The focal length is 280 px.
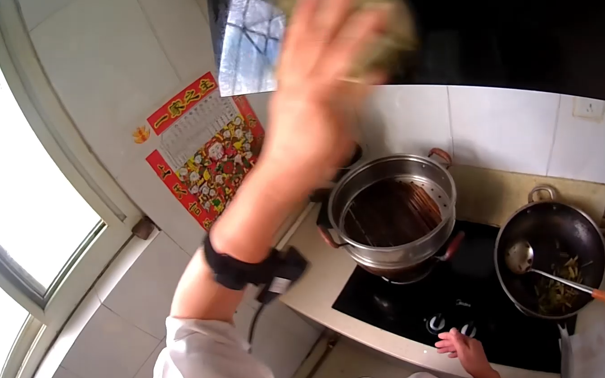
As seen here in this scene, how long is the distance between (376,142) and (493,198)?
42.6cm

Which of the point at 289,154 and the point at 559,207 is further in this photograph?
the point at 559,207

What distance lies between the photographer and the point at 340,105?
835 mm

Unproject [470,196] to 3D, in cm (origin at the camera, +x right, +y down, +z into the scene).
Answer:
(53.0, 3.4, 76.5)

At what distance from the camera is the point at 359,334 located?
70.1cm

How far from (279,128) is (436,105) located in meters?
0.613

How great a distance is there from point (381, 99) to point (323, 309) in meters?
0.657

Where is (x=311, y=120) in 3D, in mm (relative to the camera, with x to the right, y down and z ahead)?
(6, -47, 184)

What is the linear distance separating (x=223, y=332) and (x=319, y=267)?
642 mm

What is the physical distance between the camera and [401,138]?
808mm

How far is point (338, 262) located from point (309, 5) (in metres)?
0.788

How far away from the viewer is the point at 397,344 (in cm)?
62.9

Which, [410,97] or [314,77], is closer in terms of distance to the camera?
[314,77]

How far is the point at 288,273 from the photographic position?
26.5 centimetres

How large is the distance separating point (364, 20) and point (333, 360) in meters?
1.523

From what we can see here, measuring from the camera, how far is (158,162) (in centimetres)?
66.3

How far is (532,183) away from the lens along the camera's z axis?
58.4 centimetres

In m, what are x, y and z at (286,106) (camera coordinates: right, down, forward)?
(-0.013, -0.061, 0.201)

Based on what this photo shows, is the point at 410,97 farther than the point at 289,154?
Yes

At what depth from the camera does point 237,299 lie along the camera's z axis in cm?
28.2

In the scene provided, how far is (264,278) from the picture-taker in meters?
0.261
